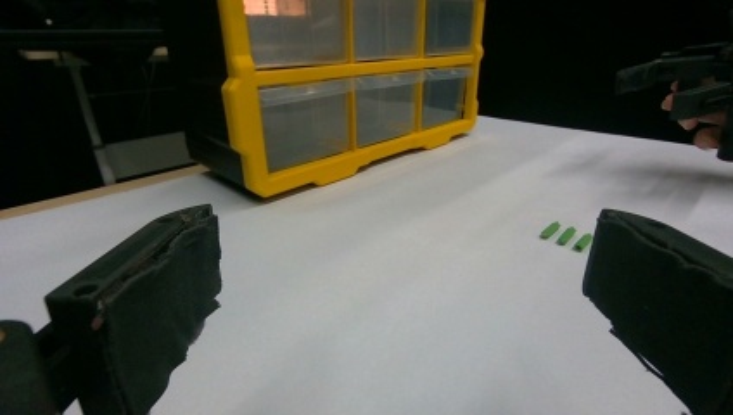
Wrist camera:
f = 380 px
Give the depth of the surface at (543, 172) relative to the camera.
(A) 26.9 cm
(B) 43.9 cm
B
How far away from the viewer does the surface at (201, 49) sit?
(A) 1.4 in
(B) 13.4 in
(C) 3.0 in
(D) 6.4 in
B
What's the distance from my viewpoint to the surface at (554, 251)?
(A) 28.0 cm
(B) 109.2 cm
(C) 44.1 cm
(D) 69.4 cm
A
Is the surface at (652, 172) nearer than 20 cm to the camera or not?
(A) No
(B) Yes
A
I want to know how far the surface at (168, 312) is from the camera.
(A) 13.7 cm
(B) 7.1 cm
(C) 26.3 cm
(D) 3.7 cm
B
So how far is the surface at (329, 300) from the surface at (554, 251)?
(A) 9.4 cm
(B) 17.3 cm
B
